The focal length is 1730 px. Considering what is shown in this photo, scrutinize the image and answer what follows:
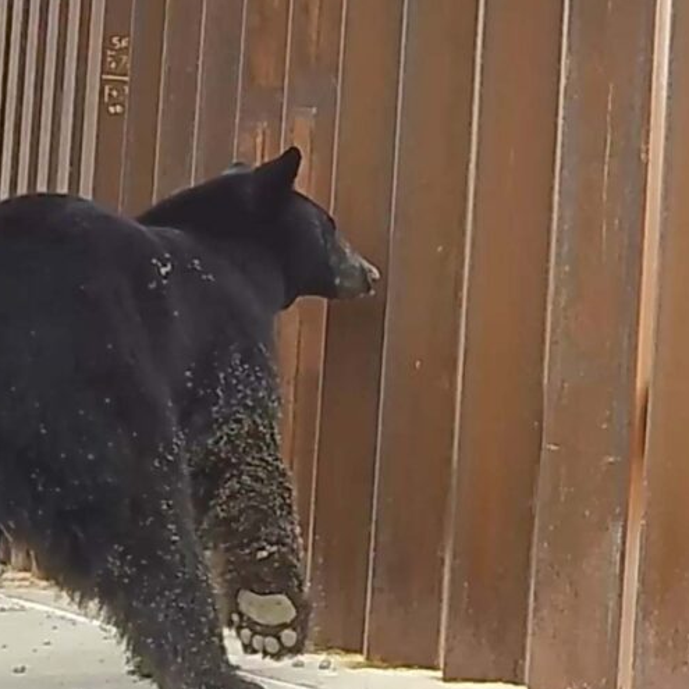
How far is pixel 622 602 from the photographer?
116 inches

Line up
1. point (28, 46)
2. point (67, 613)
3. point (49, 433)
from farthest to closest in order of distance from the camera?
point (28, 46)
point (67, 613)
point (49, 433)

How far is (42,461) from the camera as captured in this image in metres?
2.71

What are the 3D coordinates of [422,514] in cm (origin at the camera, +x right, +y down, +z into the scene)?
(15, 34, 341)

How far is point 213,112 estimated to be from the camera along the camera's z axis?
4.28 m

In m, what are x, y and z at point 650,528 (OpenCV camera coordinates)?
(0.50, 0.30, 2.83)

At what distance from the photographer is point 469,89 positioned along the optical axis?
11.2 feet

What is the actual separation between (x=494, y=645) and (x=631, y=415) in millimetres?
551

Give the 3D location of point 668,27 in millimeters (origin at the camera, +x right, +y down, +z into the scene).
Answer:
(555, -543, 2960)

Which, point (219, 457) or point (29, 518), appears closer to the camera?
point (29, 518)

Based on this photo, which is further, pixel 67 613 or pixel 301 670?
pixel 67 613

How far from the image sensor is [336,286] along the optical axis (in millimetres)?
3579

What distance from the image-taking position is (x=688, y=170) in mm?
2831

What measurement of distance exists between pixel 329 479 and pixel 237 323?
58 cm

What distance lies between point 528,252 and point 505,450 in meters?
0.37

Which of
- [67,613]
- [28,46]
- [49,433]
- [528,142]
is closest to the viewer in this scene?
[49,433]

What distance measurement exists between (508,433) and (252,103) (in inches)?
50.1

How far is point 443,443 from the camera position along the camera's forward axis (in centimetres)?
340

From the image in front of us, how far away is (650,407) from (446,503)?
2.01 ft

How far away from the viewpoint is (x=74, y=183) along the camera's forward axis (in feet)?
16.6

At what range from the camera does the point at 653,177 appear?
2.98 meters

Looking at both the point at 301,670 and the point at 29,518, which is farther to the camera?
the point at 301,670

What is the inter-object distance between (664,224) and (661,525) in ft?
1.63
